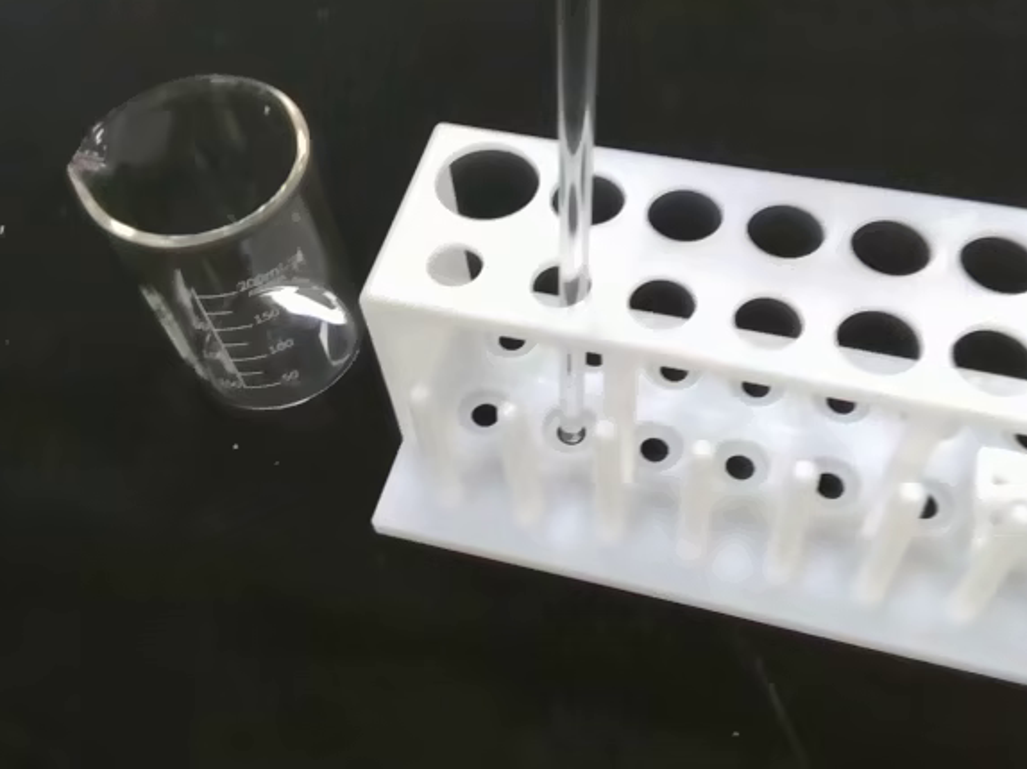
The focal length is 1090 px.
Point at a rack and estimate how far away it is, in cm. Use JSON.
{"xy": [755, 431], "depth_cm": 36.4}
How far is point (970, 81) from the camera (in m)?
0.46
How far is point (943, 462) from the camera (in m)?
0.35
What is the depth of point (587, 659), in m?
0.33
